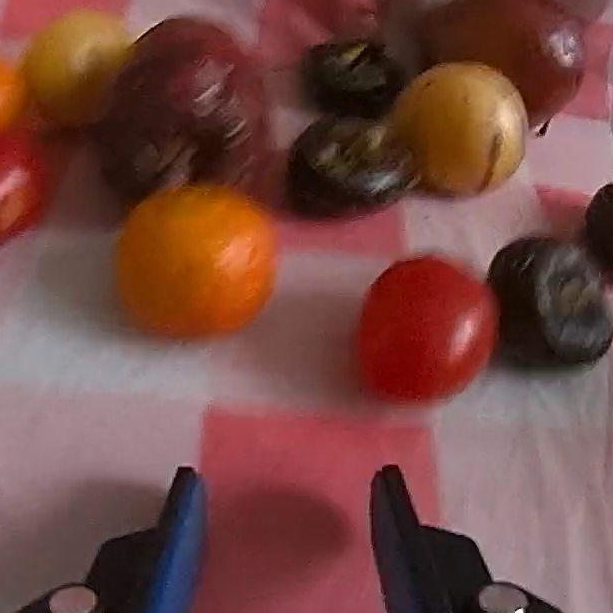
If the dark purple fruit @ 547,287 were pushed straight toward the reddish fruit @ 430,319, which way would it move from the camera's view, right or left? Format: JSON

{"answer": "left"}

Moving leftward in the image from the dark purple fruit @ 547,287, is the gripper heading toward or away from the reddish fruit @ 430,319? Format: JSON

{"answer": "toward"}

